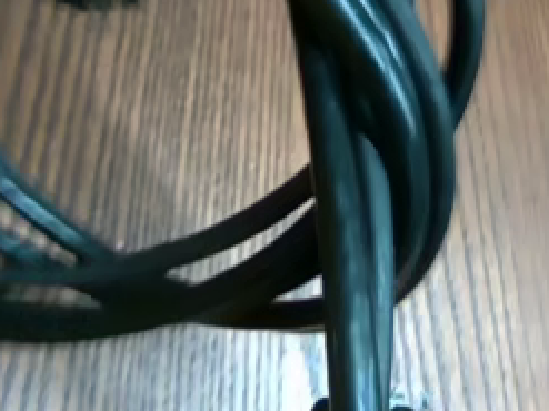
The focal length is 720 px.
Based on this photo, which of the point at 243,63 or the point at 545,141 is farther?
the point at 545,141

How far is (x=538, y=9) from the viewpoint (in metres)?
0.286

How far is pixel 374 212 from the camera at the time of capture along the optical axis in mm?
76

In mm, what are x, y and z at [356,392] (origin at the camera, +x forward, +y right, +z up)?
(73, 8, -19)

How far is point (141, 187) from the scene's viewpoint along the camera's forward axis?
7.16 inches

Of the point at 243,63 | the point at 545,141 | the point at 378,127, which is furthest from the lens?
the point at 545,141

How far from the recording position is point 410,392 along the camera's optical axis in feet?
0.670

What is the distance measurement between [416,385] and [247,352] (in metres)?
0.055

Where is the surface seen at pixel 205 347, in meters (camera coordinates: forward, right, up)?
(0.179, -0.016, -0.034)

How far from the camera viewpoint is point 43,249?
166 mm

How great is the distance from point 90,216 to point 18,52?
0.137 ft

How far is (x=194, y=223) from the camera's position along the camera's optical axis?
7.33 inches

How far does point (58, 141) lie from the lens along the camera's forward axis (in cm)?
17.5

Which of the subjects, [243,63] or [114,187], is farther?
[243,63]

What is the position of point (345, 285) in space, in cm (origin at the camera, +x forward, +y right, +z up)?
(7.5, 0.8, -0.8)

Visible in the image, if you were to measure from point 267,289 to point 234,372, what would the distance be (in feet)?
0.263

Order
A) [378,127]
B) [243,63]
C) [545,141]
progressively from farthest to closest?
1. [545,141]
2. [243,63]
3. [378,127]

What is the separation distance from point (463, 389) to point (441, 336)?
1.7 centimetres

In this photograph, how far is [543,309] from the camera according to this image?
241 millimetres

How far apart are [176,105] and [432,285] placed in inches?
3.66

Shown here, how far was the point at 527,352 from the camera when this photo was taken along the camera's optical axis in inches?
9.12

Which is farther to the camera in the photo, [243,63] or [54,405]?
[243,63]

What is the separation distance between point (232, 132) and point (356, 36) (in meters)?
0.127
